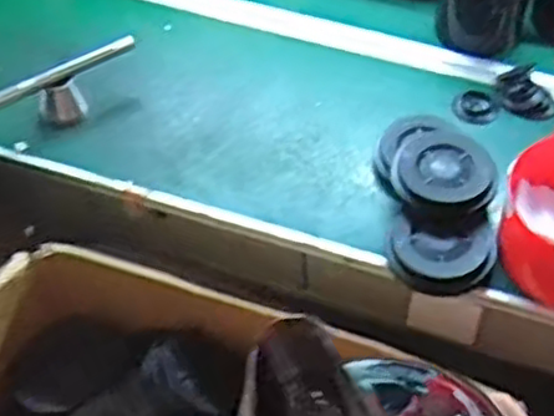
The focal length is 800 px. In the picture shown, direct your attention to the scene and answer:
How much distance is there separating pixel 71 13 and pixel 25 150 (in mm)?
347

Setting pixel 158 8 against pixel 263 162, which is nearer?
pixel 263 162

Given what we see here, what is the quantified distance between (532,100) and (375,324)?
365 millimetres

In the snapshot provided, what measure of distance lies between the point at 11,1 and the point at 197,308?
0.670 meters

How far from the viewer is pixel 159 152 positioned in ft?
3.481

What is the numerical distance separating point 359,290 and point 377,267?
13.9 cm

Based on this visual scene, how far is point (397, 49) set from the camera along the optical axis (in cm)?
115.4

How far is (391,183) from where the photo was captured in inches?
36.71

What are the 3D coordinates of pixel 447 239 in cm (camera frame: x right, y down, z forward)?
(19.3, 3.6, 89.3)

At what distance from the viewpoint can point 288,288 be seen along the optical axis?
41.23 inches

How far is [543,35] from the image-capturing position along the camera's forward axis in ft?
3.739

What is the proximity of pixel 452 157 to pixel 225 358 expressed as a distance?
0.351 m

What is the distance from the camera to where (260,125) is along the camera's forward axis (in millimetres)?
1057

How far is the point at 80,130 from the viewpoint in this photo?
3.634ft

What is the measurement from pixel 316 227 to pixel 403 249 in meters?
0.118

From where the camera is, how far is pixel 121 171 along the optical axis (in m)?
1.046

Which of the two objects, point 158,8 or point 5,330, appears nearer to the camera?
point 5,330

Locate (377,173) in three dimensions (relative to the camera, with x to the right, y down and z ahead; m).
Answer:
(0.124, -0.042, 0.972)

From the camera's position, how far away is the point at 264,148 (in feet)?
3.374

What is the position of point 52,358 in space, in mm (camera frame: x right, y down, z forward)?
(-253, 170, 1008)
